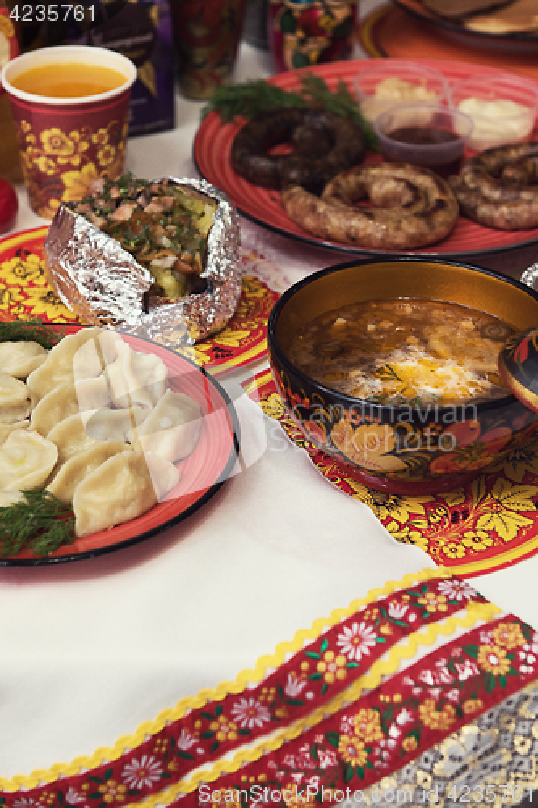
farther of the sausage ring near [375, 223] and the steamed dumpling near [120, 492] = sausage ring
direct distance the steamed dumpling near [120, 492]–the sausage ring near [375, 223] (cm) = 29.7
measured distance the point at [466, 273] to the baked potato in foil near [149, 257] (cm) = 19.9
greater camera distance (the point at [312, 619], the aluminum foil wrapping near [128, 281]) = aluminum foil wrapping near [128, 281]
